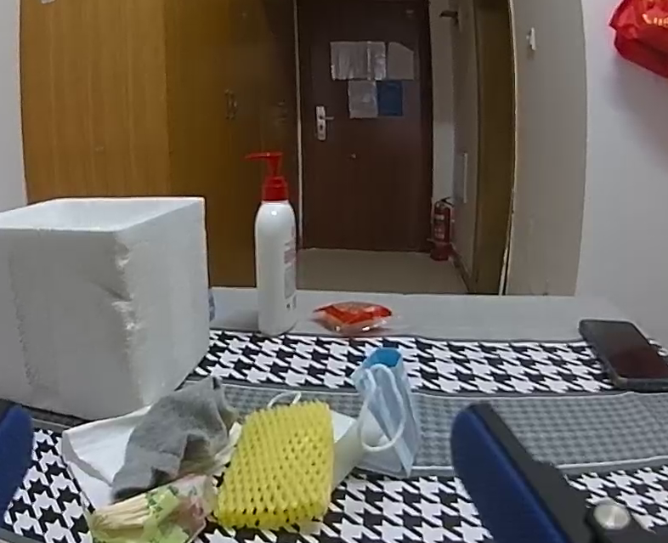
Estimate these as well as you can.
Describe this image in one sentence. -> Blue gripper fingers face a table with a houndstooth-patterned cloth holding a pile of small items, a white foam box, a pump bottle, a red packet and a phone, with a wooden door and cabinet behind.
what depth is the black phone at pixel <629, 355> at
Measure in cm. -> about 48.6 centimeters
Work out how far the white foam box at pixel <83, 304> is from the camera's viewpoint. Measure in cm. -> about 34.9 centimeters
Please estimate how far the red packet at pixel <355, 315> lies from the blue face mask at pixel <389, 419>. Measure in cm. -> about 26.1 centimeters
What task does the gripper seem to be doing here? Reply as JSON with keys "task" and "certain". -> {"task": "probably picking up or sorting the small items piled on the table", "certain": false}
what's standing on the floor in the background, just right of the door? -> a red fire extinguisher
From this vantage point, how far off is the red packet at pixel <355, 315> (cm)? -> about 58.0 centimeters
